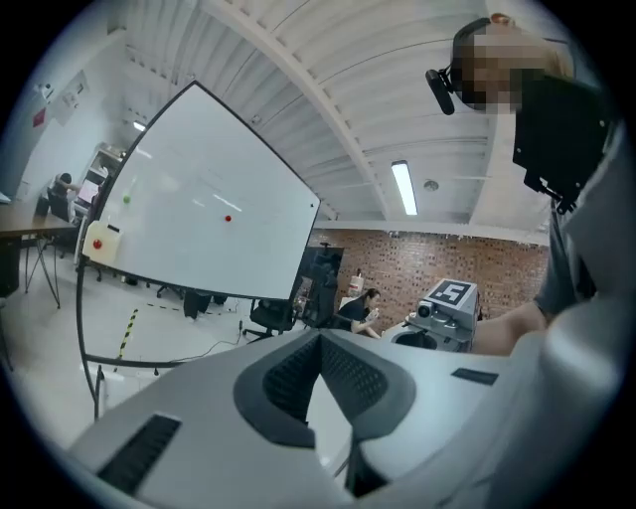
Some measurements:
Q1. what depth is the spot at pixel 305,154 at
Answer in a sentence.
A1. The spot at pixel 305,154 lies at roughly 2.65 meters from the camera.

Q2. How far is the spot at pixel 301,188 from me, looking through this camera? Answer in a sentence.
A2. In this image, the depth of the spot at pixel 301,188 is roughly 1.20 meters.

Q3. What's the depth to the spot at pixel 432,130? Answer in a sentence.
A3. The spot at pixel 432,130 has a depth from the camera of 1.40 meters.

Q4. Could you estimate how far the spot at pixel 346,282 is from the camera? Answer in a sentence.
A4. The range from the camera to the spot at pixel 346,282 is 3.84 meters.

Q5. How far back from the lens is the spot at pixel 222,319? Answer in a sentence.
A5. Along the camera's viewing axis, the spot at pixel 222,319 is 2.11 meters out.

Q6. What's the distance between the spot at pixel 301,188 and the spot at pixel 443,192? Answer in a sentence.
A6. Measured point to point, the spot at pixel 301,188 and the spot at pixel 443,192 are 2.92 meters apart.

Q7. The spot at pixel 321,214 further away than the spot at pixel 443,192?
A7. Yes

